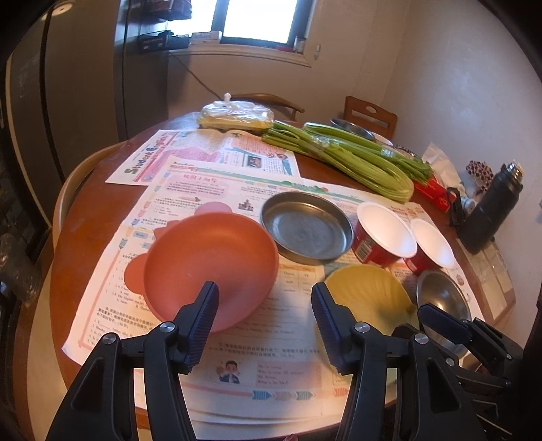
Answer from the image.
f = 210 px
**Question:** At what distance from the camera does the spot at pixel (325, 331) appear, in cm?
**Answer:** Roughly 8.5cm from the viewpoint.

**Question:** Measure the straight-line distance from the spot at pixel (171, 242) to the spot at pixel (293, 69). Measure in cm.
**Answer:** Around 137.4cm, point to point.

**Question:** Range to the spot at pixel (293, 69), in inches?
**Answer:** The spot at pixel (293, 69) sits about 41.2in away.

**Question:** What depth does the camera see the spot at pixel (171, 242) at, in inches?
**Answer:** The depth is 8.7in.

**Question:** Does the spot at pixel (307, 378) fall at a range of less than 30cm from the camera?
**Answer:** yes

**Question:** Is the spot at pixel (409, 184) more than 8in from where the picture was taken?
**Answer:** yes

